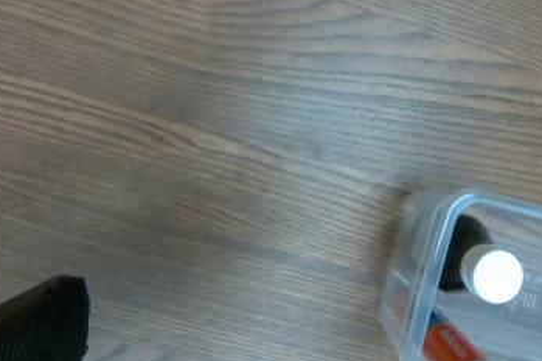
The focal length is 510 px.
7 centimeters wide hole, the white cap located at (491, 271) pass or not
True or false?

true

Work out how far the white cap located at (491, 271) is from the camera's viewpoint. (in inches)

I'd say 11.0 inches.

